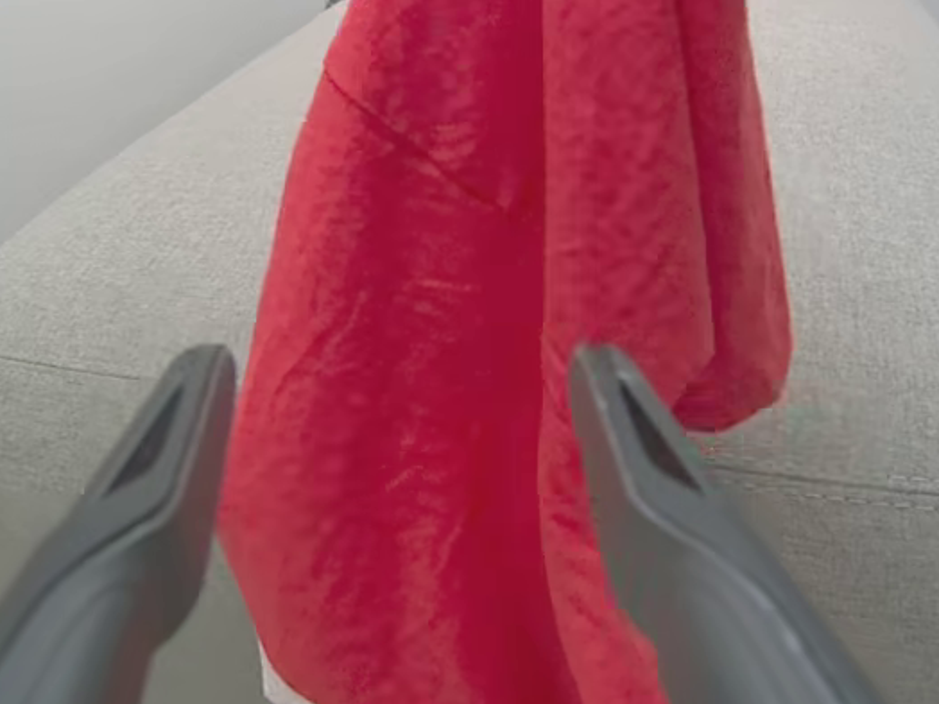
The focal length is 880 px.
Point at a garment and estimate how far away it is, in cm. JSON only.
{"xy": [527, 217], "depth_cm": 19.9}
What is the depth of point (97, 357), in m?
0.371
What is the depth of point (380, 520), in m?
0.208
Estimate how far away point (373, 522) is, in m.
0.208
